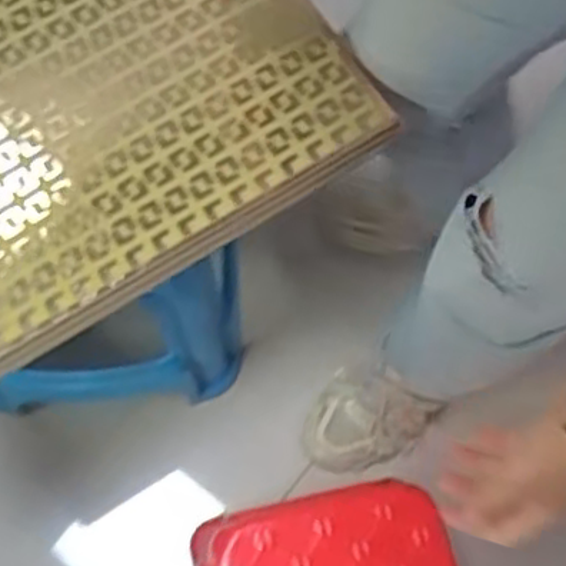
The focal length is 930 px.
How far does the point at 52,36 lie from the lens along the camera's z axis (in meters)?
0.824

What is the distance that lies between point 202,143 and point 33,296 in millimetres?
194

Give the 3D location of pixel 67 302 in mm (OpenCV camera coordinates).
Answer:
(-176, 16, 749)

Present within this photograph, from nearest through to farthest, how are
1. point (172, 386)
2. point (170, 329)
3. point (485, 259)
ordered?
1. point (485, 259)
2. point (170, 329)
3. point (172, 386)

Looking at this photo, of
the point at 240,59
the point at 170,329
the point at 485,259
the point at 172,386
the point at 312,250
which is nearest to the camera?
the point at 485,259

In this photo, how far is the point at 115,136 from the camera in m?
0.801

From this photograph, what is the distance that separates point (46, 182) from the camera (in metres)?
0.788

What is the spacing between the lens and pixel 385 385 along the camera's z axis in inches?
43.88

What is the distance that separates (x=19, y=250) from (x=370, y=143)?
0.313 metres

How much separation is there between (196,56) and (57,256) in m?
0.219

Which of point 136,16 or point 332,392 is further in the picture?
point 332,392

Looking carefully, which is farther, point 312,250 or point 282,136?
point 312,250

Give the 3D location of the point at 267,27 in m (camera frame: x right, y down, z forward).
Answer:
(-0.014, -0.226, 0.836)

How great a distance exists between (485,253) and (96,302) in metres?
0.313

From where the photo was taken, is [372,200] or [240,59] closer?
[240,59]

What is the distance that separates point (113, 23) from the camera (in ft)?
2.729

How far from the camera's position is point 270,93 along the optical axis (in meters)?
0.815

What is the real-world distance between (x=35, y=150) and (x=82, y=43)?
0.110m

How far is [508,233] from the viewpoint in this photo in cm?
72.6

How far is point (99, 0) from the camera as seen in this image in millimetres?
839

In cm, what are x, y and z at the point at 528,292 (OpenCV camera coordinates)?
(18.3, 0.7, 71.9)

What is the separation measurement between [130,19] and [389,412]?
55.2 cm

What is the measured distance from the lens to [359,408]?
1.132 m
